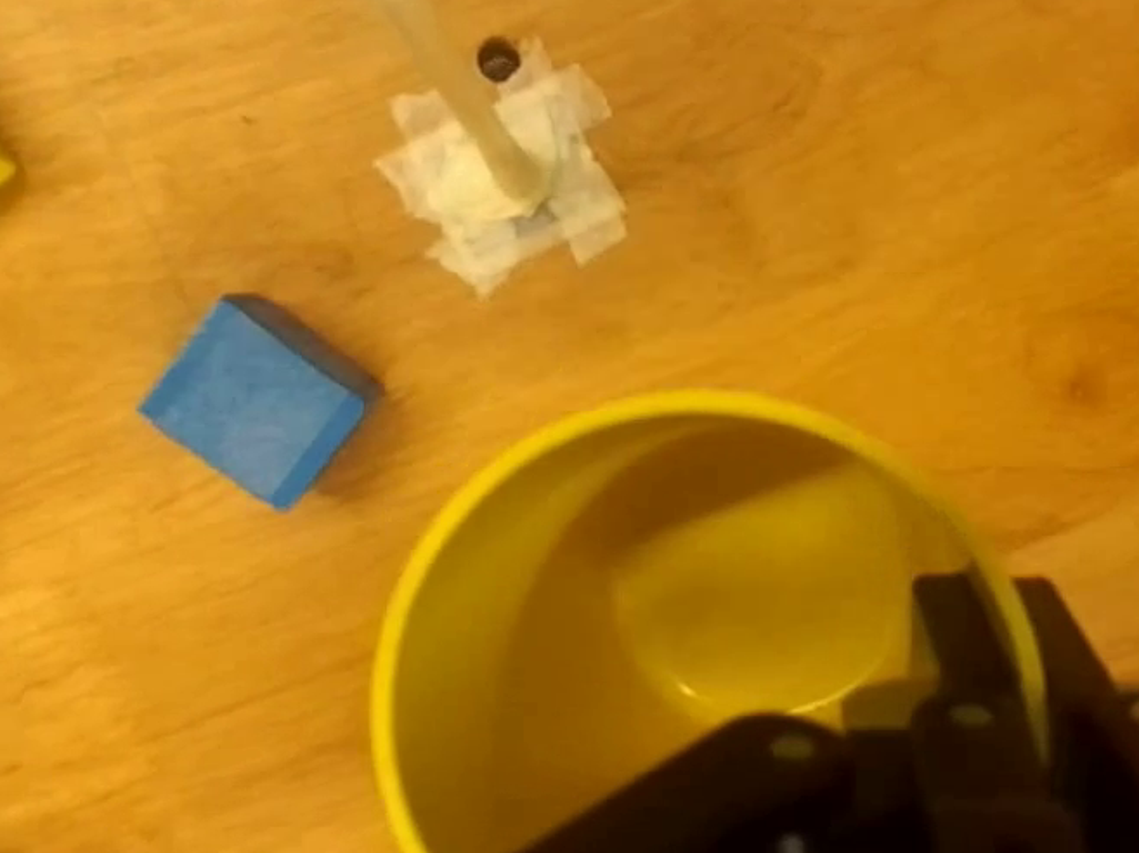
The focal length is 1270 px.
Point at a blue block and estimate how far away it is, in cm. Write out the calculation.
Pixel: (264, 401)
Opposite edges: (187, 344), (334, 454)
Apparent size = √((334 − 187)² + (454 − 344)²) = 184 px
True size ≈ 3.4 cm
Depth = focal length × true size ÷ apparent size = 1270 × 3.4 ÷ 184 = 23.5 cm
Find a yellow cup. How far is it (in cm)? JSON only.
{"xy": [656, 574], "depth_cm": 21.4}
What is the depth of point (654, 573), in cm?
21.4
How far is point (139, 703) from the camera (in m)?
0.28
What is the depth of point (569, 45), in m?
0.27
